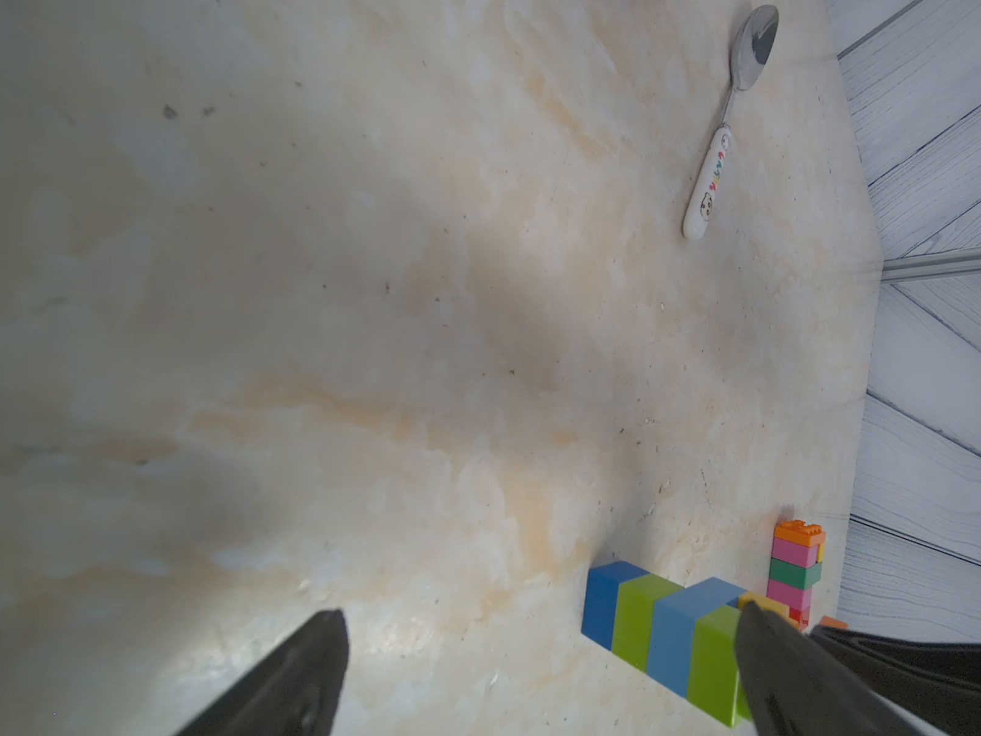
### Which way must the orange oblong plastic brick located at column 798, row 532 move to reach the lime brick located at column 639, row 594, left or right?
Left.

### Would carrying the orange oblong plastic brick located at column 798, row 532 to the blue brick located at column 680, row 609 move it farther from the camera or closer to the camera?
Closer.

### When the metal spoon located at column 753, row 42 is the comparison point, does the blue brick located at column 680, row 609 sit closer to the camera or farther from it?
Closer.

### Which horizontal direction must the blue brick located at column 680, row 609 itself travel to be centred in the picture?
Left.

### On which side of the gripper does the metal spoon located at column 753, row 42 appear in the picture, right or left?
Right.

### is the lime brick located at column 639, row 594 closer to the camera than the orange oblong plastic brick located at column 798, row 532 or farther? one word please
Closer.

